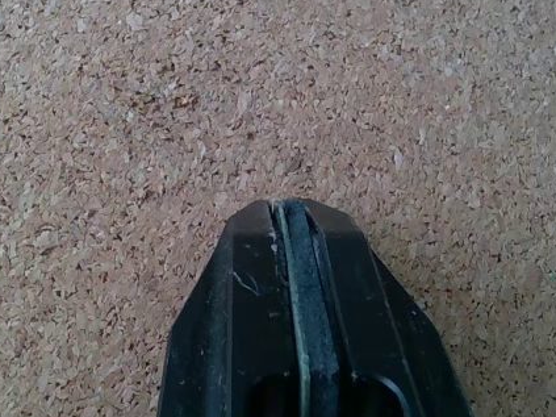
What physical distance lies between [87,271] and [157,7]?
0.06 meters

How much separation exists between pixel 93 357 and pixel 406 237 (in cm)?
6.6

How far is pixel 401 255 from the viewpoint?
108 mm

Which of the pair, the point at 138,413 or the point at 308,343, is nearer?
the point at 308,343

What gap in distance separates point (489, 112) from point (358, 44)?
3.3 centimetres

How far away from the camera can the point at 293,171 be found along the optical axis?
111 mm

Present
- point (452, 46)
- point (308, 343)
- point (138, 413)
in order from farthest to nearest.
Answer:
point (452, 46), point (138, 413), point (308, 343)

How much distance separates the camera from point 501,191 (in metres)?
0.11

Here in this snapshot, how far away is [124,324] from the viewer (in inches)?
3.91

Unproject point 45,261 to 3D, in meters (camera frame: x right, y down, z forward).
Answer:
(-0.047, 0.011, 0.101)

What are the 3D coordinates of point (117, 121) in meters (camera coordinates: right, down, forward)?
(-0.035, -0.019, 0.110)

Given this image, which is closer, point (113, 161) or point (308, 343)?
point (308, 343)

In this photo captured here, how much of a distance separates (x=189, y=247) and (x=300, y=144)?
0.03m

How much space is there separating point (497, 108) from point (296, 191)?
0.05 metres

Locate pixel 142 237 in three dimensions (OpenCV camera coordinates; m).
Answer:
(-0.027, 0.006, 0.104)

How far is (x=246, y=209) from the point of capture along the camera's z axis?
9.7 centimetres

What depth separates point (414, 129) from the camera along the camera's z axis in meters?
0.12

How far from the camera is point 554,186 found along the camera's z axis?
11.5 centimetres

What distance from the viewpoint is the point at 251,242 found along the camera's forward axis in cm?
8.0

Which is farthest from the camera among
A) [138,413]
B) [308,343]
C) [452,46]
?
[452,46]

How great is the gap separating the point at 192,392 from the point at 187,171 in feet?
0.19

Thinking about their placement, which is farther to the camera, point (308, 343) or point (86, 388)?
point (86, 388)

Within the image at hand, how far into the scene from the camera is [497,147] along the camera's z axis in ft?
0.38
